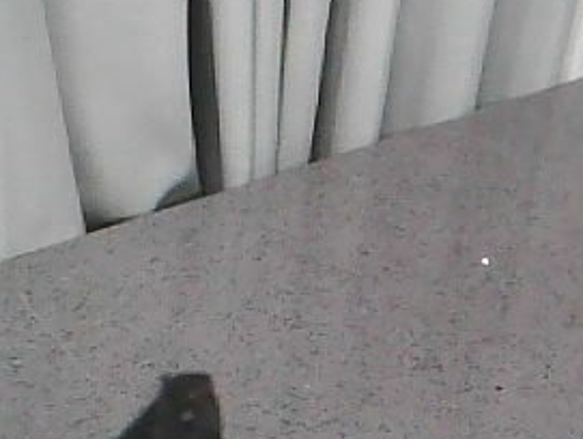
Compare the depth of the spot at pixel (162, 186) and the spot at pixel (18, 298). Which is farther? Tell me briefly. Looks like the spot at pixel (162, 186).
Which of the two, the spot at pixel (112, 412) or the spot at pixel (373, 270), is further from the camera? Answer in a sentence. I'd go with the spot at pixel (373, 270).
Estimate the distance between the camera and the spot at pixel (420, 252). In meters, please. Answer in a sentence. I'd estimate 0.705 meters.
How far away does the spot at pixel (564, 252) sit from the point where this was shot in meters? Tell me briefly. 0.719 meters or so.
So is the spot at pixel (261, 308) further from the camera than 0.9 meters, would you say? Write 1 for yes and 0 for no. 0
